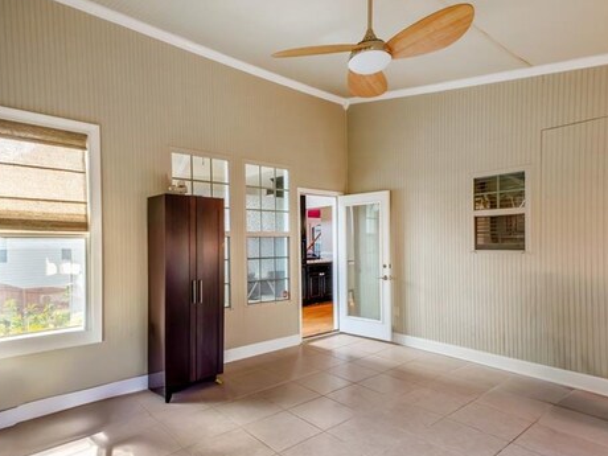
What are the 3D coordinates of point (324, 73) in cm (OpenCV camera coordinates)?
(24, -196, 496)

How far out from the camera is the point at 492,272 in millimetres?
4623

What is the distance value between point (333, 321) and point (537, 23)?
15.5 feet

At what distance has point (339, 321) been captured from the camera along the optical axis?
6.10 m

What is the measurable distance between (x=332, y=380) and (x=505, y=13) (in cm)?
376

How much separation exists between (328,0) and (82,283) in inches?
131

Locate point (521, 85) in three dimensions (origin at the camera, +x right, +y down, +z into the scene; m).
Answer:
(2.36, -1.56, 4.43)

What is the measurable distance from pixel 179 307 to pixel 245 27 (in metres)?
2.82

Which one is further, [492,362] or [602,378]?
[492,362]

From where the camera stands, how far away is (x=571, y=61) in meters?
4.08

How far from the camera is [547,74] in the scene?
14.0 feet

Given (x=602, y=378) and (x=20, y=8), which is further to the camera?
(x=602, y=378)

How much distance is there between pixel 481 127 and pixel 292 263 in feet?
9.46

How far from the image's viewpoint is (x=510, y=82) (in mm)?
4502

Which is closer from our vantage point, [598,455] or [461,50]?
[598,455]

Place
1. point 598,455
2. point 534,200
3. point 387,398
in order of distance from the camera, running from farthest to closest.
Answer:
point 534,200
point 387,398
point 598,455

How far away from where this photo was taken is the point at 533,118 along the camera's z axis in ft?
14.2

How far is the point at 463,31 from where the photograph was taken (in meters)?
2.65

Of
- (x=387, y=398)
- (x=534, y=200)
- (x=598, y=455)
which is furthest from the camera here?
(x=534, y=200)

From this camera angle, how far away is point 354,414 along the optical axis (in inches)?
129

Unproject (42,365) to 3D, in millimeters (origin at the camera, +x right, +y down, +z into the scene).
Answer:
(-2243, 1181, 3072)

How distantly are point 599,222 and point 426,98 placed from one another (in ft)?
7.94

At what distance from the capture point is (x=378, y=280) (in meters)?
5.67
